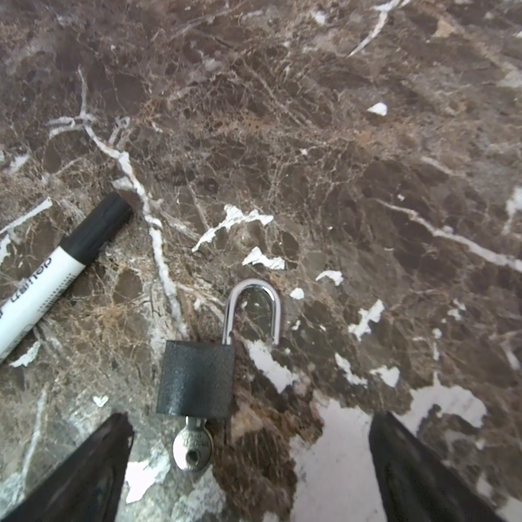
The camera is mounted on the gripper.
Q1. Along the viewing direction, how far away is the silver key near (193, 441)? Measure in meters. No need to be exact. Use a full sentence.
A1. The distance from the camera to the silver key near (193, 441) is 0.12 meters.

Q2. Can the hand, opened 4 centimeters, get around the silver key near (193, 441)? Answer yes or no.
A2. yes

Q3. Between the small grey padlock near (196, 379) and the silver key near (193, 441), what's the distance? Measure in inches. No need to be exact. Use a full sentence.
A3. Measured point to point, the small grey padlock near (196, 379) and the silver key near (193, 441) are 1 inch apart.

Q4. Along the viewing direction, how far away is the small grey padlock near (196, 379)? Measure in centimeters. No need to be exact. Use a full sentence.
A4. Measured from the camera, the small grey padlock near (196, 379) is 12 centimeters away.

